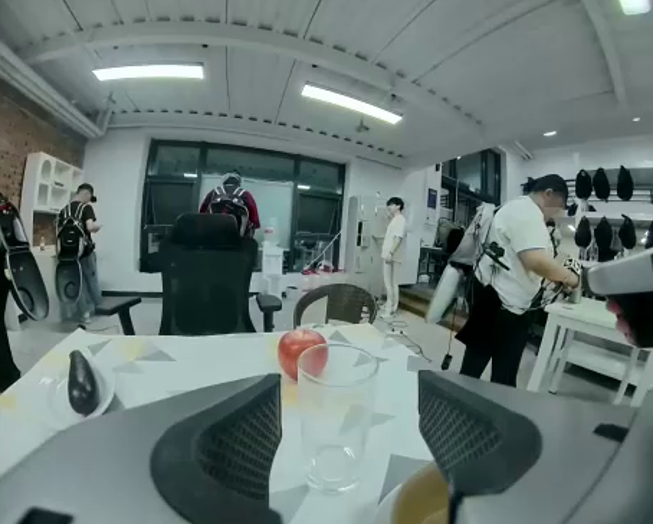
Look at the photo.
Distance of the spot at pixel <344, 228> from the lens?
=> 4.10m
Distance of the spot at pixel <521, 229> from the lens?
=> 0.77m
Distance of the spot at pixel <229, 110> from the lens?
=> 2.86m
